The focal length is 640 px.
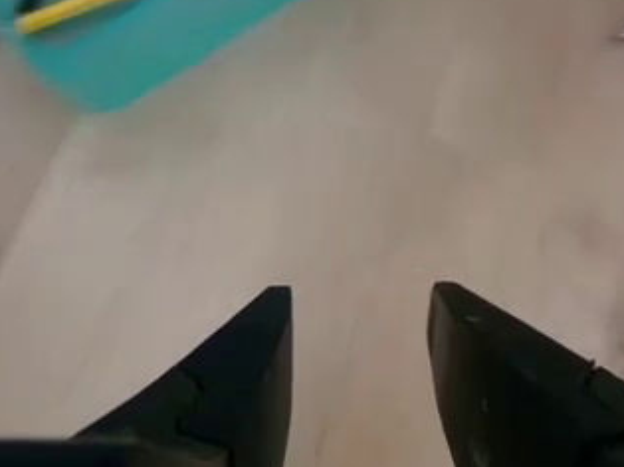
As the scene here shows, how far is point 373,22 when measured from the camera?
0.962 ft

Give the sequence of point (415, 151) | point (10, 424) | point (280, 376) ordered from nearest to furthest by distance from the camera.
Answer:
point (280, 376) < point (10, 424) < point (415, 151)

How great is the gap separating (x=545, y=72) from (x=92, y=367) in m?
0.235

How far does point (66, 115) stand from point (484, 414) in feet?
0.784

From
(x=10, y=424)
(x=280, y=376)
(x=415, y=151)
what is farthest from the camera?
(x=415, y=151)

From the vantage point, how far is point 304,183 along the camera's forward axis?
272 mm

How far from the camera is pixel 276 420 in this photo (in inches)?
3.41

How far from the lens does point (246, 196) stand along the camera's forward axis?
269mm

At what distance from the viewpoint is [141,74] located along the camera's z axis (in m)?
0.254

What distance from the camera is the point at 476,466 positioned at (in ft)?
0.282

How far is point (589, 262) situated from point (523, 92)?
0.265 feet

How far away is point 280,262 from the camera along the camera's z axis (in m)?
0.263

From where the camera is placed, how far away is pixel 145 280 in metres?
0.256

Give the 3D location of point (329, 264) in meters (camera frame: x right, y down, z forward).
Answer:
(0.007, 0.012, 0.265)

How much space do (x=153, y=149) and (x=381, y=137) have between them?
0.322ft

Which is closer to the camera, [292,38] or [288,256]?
[288,256]

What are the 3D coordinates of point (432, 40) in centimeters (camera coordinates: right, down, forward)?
(5.5, -8.9, 29.4)

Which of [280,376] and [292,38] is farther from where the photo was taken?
[292,38]

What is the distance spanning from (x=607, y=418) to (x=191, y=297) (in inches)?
8.19

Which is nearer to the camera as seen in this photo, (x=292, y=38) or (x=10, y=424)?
(x=10, y=424)

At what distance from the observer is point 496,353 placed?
7.8 centimetres

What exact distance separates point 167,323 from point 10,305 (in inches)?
2.44

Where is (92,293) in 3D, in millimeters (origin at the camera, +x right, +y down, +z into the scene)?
(-88, 24, 253)
